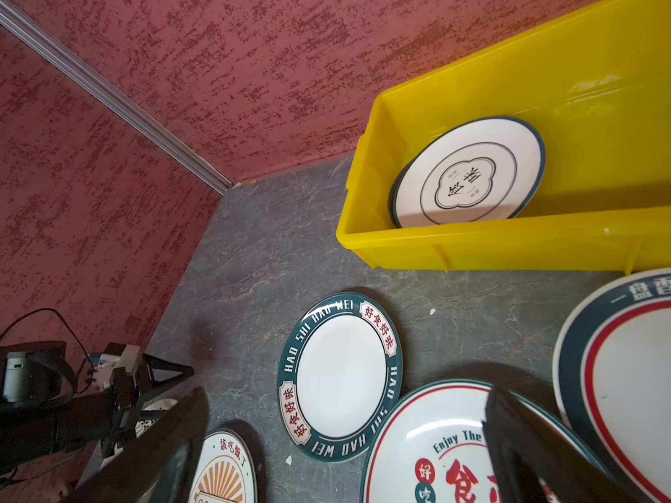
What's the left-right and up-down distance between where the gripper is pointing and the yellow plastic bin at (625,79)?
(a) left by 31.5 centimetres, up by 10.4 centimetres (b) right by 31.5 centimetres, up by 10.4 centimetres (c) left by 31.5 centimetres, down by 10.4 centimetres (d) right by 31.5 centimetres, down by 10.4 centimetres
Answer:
b
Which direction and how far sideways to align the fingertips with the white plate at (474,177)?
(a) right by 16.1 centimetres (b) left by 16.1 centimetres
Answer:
a
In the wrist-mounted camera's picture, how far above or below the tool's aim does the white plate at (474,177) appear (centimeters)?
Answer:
Up by 0.4 centimetres.
